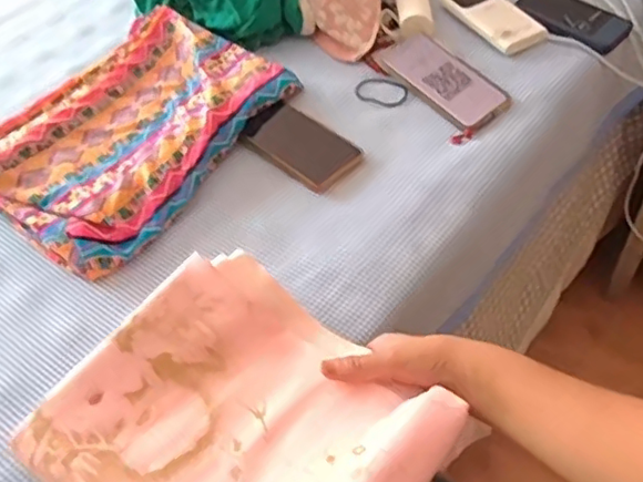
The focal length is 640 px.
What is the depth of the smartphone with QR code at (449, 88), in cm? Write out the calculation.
Edge pixels: (393, 43), (493, 119)
Real span ≈ 15.4 cm
Span in pixels = √((493 − 393)² + (119 − 43)²) = 126 px
Depth = focal length × real span / span in pixels = 640 × 15.4 / 126 = 78.2 cm
